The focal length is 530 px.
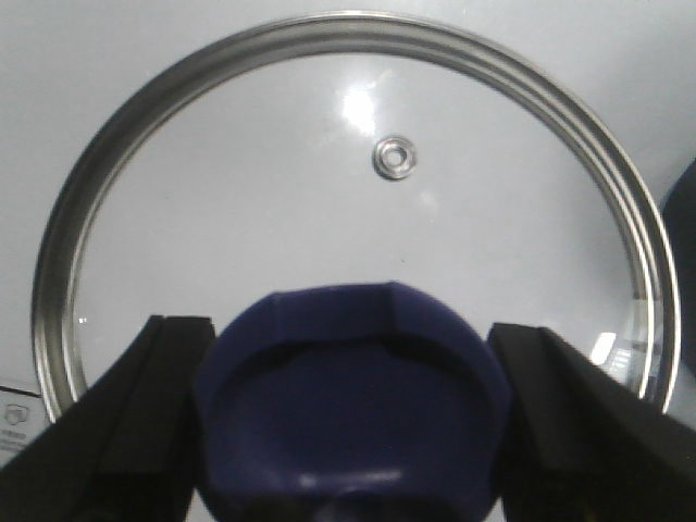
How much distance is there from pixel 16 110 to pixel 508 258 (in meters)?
0.272

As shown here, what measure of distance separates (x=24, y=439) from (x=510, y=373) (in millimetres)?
299

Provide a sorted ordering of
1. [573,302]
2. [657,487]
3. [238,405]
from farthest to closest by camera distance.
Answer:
[573,302] > [238,405] > [657,487]

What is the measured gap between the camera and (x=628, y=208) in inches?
7.17

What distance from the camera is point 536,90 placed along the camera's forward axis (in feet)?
0.612

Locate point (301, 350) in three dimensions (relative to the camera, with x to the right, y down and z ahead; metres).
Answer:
(-0.008, 0.019, 0.088)

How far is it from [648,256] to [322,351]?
0.140 m

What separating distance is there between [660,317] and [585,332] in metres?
0.104

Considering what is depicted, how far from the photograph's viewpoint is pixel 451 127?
0.916 feet

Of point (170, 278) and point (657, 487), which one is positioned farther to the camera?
point (170, 278)

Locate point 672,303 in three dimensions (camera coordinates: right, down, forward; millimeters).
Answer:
(105, 22, 175)

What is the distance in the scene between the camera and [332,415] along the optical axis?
8.9 centimetres

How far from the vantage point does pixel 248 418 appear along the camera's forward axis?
3.50 inches

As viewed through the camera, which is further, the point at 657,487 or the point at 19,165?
the point at 19,165

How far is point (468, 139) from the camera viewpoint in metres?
0.279

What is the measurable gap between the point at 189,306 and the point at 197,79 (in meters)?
0.152

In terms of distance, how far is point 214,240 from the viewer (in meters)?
0.295

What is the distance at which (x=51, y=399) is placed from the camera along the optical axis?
6.44 inches

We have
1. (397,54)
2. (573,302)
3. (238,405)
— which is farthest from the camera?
(573,302)

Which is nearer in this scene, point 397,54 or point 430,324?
point 430,324

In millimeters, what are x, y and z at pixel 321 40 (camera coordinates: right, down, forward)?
(-9, -67, 183)

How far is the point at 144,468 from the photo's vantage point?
7.1 cm

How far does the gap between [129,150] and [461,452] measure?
139 mm
